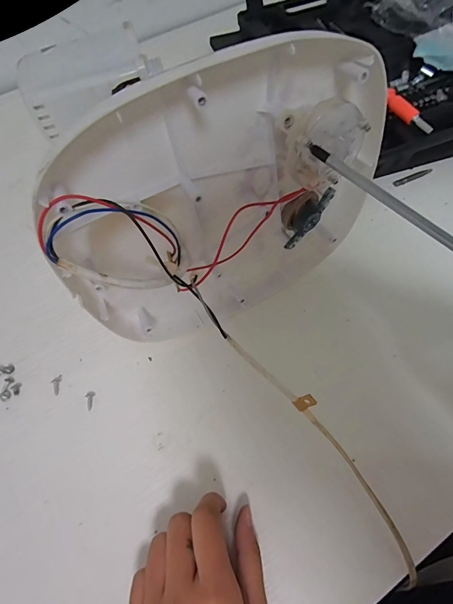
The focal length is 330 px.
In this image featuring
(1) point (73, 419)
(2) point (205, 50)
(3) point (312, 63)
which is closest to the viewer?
(3) point (312, 63)

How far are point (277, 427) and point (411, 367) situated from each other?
0.404ft

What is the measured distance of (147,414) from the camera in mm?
269

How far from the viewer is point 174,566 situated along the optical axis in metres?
0.190

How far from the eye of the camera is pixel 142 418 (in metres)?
0.267

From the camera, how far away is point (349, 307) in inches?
11.73

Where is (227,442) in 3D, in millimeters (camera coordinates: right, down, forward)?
(1, 110, 257)

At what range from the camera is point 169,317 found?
291 mm

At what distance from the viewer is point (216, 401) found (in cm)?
27.1

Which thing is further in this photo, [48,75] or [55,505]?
[48,75]

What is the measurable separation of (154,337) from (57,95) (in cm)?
26.3

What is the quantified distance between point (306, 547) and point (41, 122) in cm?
45.0

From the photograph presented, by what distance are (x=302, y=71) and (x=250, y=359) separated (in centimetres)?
18.0

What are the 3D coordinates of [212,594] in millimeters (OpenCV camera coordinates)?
(-7, 153, 171)

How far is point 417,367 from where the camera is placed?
274 millimetres

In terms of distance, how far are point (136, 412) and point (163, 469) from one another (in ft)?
0.160

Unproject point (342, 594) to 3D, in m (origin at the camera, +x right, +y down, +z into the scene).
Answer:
(0.076, 0.191, 0.213)

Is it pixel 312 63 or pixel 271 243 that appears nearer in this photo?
pixel 312 63

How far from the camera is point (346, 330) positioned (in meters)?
0.292

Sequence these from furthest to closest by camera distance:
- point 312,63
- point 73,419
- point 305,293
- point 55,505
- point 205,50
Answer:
point 205,50 → point 305,293 → point 73,419 → point 55,505 → point 312,63

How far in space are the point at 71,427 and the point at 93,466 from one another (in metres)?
0.036

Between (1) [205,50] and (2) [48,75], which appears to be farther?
(1) [205,50]

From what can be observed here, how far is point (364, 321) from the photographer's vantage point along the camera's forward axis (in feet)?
0.960
